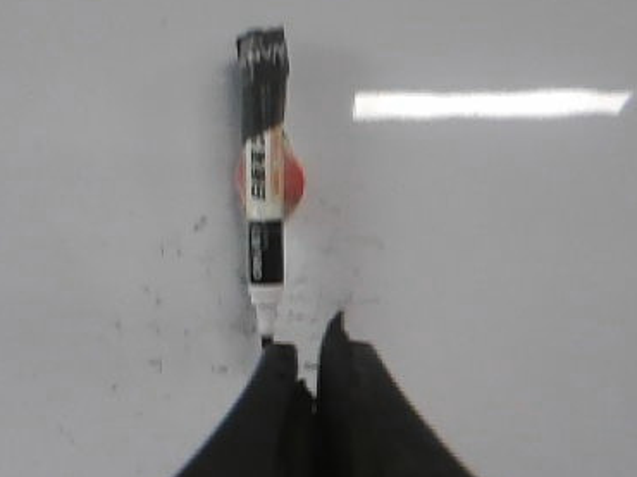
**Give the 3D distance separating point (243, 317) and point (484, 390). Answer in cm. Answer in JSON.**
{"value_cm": 11.3}

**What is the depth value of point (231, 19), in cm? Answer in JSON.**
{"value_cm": 35.8}

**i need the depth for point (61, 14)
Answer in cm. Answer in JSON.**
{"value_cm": 35.6}

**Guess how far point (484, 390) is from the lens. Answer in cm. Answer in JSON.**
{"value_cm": 38.1}

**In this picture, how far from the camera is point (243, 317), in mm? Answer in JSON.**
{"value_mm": 375}

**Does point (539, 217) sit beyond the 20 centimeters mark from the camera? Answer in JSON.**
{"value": true}

